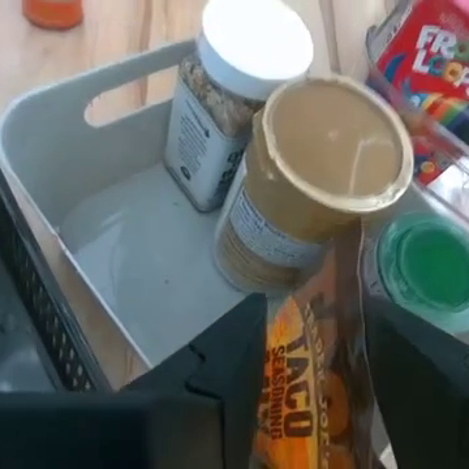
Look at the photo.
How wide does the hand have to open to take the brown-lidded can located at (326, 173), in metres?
That'd be about 0.047 metres.
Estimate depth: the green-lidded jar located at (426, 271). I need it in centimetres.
Roughly 14.2 centimetres.
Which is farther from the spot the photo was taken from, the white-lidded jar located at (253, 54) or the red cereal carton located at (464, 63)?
The red cereal carton is further.
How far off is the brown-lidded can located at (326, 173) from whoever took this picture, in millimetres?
It's about 143 millimetres away.
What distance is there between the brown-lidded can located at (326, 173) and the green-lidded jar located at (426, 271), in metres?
~0.047 metres
